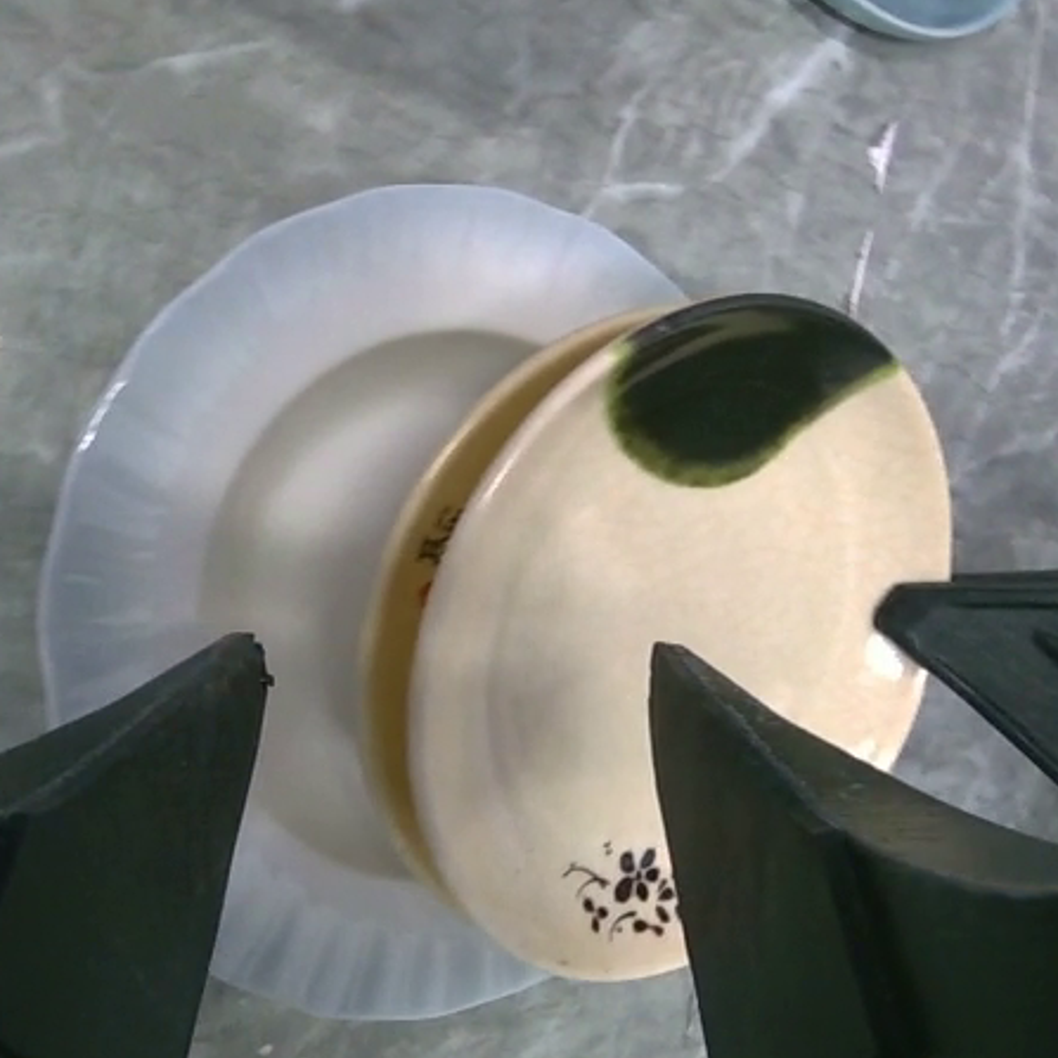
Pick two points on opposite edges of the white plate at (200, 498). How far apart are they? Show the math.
Actual size ≈ 19.2 cm
Edges: (246, 988), (414, 186)
Apparent size = √((414 - 246)² + (988 - 186)²) = 819 px
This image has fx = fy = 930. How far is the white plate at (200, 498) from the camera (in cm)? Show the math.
Depth = focal length × actual size / apparent size = 930 × 19.2 / 819 = 21.8 cm
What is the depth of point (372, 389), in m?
0.225
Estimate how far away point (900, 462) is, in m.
0.218
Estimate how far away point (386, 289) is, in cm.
22.4
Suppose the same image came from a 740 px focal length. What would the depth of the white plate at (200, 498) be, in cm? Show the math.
Depth = focal length × actual size / apparent size = 740 × 19.2 / 819 = 17.3 cm
